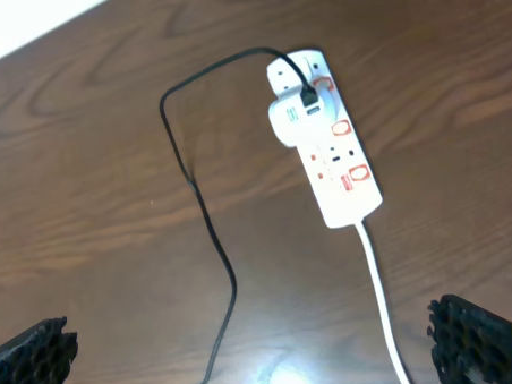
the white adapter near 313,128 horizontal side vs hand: Right.
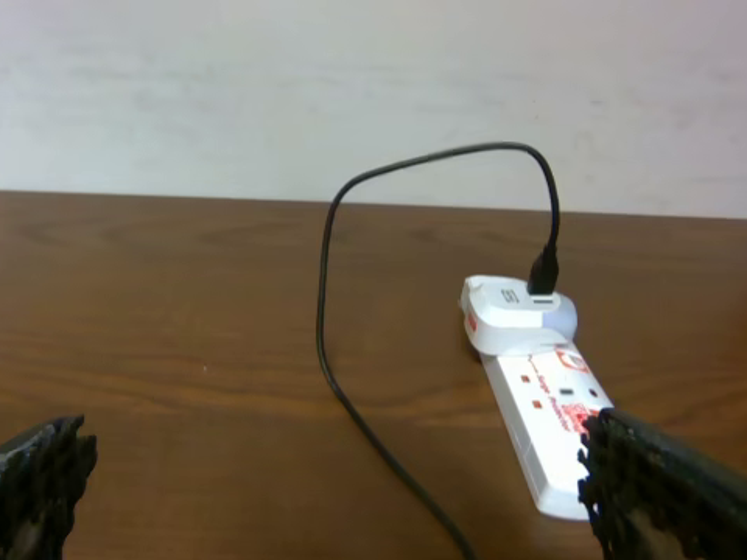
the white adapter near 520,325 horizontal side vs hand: Right.
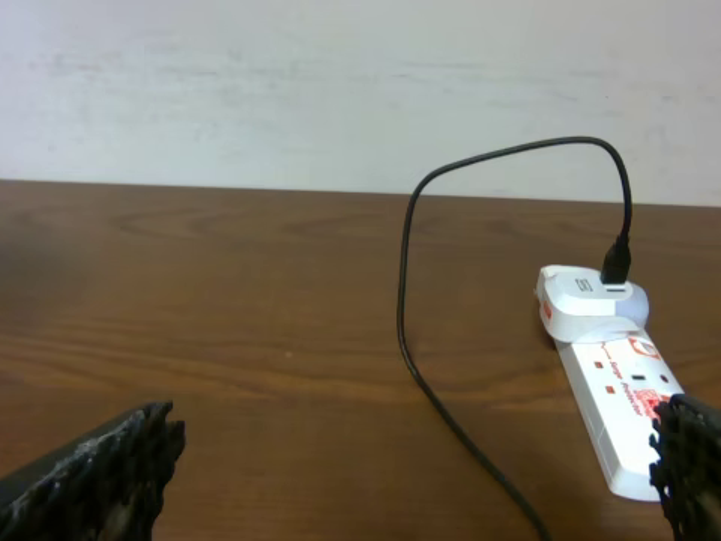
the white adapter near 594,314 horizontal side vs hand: Right.
